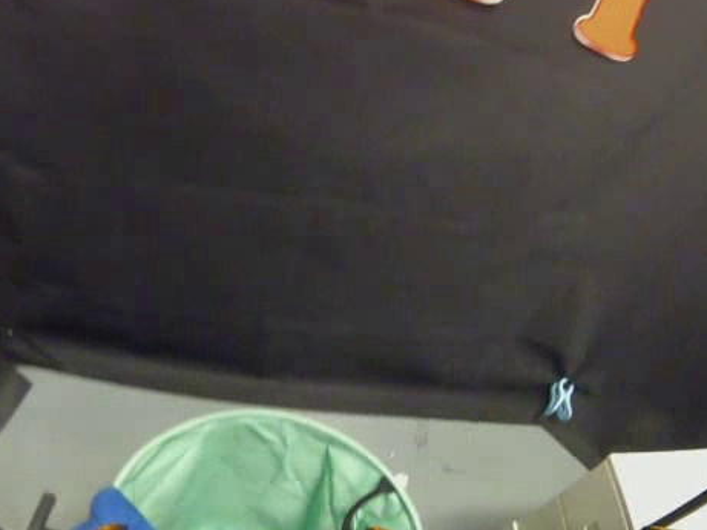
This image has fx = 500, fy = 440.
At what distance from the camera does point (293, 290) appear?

Roughly 91.0 cm from the viewpoint.

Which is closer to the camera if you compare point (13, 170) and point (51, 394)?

Point (13, 170) is closer.

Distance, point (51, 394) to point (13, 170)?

The distance is about 60.5 cm.

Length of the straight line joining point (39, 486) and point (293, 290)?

Around 66.9 cm, point to point.

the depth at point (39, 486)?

Maybe 70.1 cm.

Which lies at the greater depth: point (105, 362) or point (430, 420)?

Point (430, 420) is deeper.

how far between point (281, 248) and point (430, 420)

The distance is about 73.3 cm.

